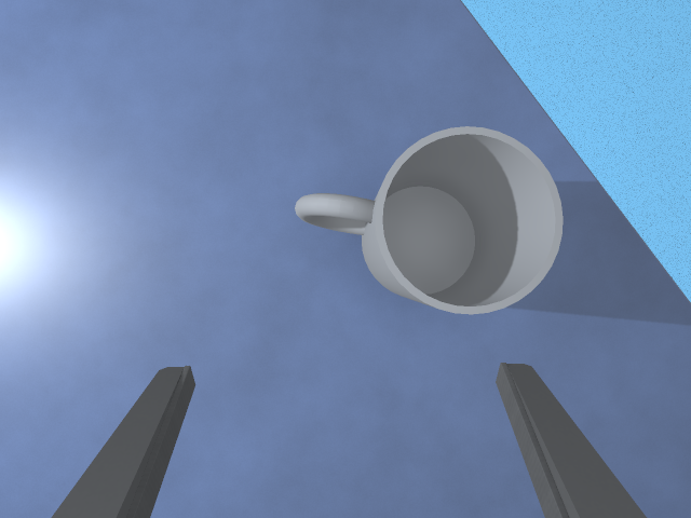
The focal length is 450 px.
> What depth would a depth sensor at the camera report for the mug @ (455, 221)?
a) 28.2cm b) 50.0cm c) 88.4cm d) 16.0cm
a
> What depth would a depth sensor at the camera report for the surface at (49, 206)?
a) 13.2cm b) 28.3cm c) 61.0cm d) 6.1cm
b
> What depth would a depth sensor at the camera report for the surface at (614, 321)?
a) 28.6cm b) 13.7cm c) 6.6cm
a
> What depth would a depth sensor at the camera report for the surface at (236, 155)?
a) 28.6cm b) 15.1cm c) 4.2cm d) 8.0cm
a
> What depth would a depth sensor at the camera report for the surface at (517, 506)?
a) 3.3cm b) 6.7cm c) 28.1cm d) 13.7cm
c
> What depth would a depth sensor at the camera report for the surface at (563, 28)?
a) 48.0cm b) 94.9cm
b
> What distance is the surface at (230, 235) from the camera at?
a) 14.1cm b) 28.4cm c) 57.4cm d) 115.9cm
b
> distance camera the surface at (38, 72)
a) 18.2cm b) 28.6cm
b
